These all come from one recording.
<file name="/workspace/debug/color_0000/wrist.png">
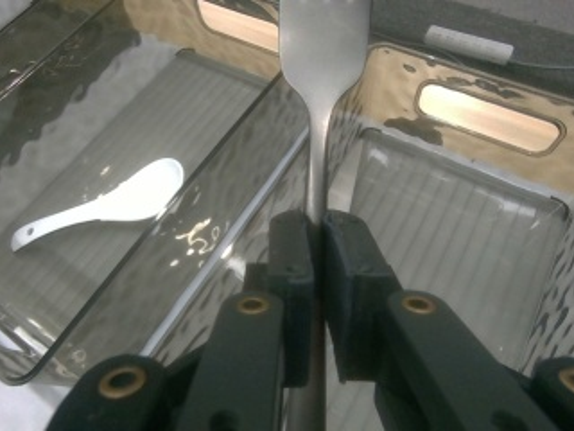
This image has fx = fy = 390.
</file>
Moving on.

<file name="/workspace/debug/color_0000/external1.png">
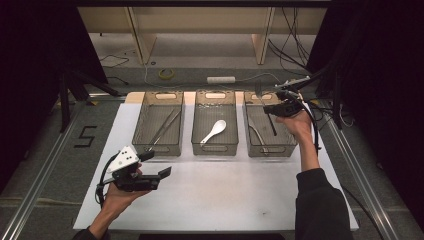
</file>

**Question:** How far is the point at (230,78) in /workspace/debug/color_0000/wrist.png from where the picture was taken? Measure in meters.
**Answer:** about 0.337 m

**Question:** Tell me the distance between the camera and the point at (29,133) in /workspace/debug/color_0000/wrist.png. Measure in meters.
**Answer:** about 0.266 m

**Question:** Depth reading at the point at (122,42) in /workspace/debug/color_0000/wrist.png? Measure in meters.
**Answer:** about 0.300 m

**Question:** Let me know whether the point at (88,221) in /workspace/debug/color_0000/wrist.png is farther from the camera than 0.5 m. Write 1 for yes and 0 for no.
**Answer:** 0

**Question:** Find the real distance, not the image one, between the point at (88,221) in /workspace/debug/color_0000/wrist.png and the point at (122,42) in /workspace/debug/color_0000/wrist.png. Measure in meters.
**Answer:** about 0.144 m

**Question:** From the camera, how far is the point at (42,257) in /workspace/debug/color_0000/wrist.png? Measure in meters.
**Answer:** about 0.269 m

